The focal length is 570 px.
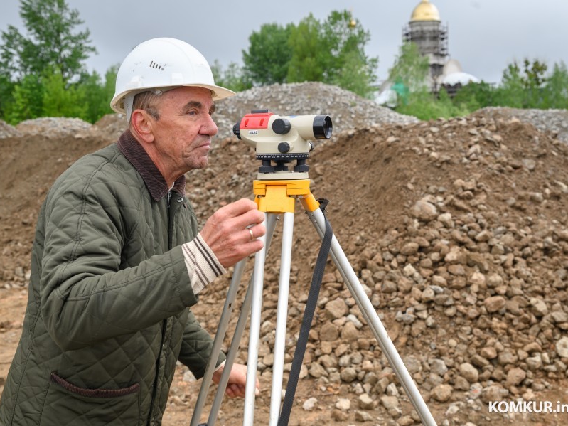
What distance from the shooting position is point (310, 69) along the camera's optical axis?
109 ft

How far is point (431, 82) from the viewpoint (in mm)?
50550

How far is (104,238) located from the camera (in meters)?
1.56

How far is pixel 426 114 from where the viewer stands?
81.6ft

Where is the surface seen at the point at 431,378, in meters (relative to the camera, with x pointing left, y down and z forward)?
(-1.16, 1.30, 4.47)

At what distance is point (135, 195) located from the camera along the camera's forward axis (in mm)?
1808

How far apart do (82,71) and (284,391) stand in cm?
3671

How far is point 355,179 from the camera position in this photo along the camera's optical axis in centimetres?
690

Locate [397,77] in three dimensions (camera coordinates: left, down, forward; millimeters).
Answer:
(-6215, -7467, 31193)

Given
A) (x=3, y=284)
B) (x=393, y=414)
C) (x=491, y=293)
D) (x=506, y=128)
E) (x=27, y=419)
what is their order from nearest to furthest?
1. (x=27, y=419)
2. (x=393, y=414)
3. (x=491, y=293)
4. (x=506, y=128)
5. (x=3, y=284)

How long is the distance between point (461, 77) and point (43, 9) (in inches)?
1343

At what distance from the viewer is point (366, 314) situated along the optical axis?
220 centimetres

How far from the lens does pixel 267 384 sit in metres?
4.77

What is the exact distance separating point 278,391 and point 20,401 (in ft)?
2.77

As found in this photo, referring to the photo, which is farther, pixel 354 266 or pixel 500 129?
pixel 500 129

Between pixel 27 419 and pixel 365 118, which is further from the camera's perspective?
pixel 365 118

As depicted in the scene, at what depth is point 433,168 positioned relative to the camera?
20.7ft

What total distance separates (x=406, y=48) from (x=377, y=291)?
94.8ft

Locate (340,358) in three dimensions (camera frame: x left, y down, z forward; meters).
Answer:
(-0.47, 1.21, 4.74)

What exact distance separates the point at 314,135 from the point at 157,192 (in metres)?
0.57

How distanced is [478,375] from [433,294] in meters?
0.77

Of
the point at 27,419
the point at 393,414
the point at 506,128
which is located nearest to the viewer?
the point at 27,419

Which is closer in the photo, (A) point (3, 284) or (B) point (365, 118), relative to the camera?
(A) point (3, 284)
